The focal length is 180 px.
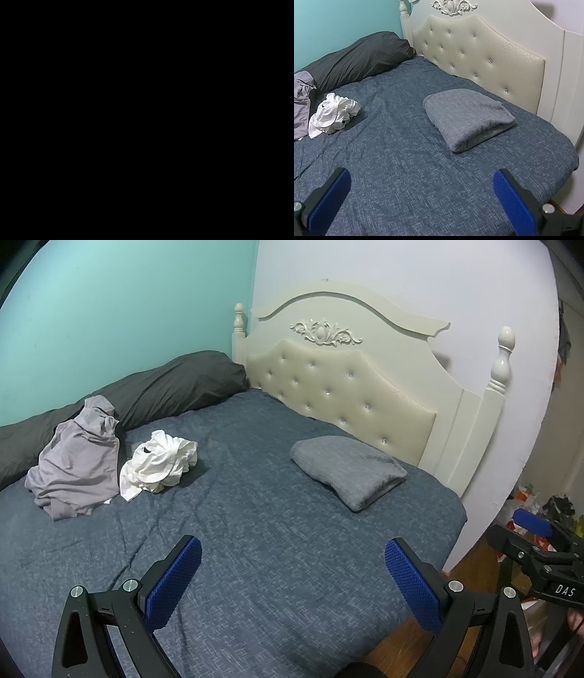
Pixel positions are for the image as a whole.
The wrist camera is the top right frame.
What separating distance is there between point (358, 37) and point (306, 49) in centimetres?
43.9

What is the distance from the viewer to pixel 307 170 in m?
0.503

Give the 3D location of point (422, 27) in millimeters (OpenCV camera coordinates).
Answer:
(-100, -602, 1082)

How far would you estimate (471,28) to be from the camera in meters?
0.720

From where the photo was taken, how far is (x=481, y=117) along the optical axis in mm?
524

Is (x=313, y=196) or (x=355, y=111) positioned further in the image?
(x=355, y=111)

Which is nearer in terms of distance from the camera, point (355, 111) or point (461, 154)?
point (461, 154)

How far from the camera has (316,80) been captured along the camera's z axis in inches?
37.98

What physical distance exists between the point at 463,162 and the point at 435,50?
2.622 feet

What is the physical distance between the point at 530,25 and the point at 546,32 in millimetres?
61

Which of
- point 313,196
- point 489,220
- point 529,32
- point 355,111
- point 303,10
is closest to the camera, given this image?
point 313,196

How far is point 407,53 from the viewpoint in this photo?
1.199 m

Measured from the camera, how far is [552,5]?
0.434m

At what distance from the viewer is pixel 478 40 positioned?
28.28 inches

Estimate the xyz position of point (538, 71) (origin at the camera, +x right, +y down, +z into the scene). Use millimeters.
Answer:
(342, -157, 527)

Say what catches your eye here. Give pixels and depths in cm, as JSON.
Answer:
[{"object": "crumpled white garment", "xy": [334, 115], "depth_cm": 64.1}, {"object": "blue-grey bed", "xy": [399, 170], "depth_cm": 49.5}, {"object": "folded grey garment", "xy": [468, 118], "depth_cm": 53.5}]

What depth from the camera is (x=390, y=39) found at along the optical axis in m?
1.147

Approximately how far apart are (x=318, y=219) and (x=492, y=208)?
1.225 feet
